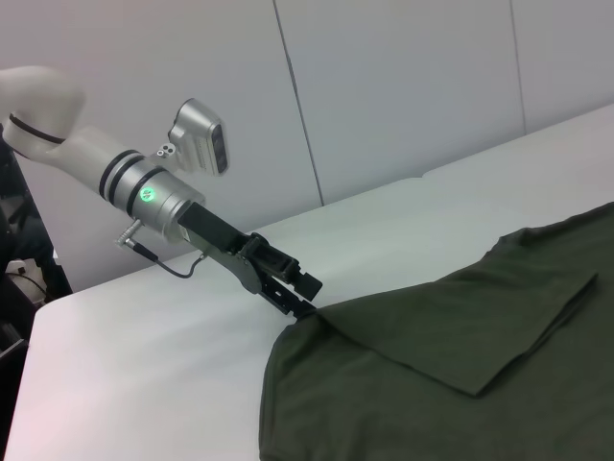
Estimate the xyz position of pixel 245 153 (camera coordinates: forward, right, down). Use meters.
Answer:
(0.862, -0.100, -0.117)

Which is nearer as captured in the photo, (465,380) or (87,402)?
(465,380)

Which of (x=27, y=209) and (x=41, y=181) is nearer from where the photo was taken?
(x=41, y=181)

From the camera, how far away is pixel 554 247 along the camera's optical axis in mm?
579

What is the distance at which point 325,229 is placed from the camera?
813 millimetres

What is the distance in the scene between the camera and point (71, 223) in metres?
0.818

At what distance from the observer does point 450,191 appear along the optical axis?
83.2cm

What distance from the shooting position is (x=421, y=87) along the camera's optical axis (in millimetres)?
929

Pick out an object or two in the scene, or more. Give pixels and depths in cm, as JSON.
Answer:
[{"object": "pale wall", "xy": [403, 86], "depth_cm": 91.6}]

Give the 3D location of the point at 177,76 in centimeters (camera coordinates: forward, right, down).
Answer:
(79.6, -18.5, -21.2)

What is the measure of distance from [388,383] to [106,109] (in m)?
0.553

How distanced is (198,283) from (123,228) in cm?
17.9

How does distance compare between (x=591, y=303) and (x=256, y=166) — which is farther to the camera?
(x=256, y=166)

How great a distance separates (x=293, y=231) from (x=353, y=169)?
6.53 inches

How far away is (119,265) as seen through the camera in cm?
85.7

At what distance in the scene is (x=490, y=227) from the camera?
678 millimetres

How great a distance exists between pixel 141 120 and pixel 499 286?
1.728 ft

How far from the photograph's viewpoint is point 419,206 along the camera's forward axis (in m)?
0.803
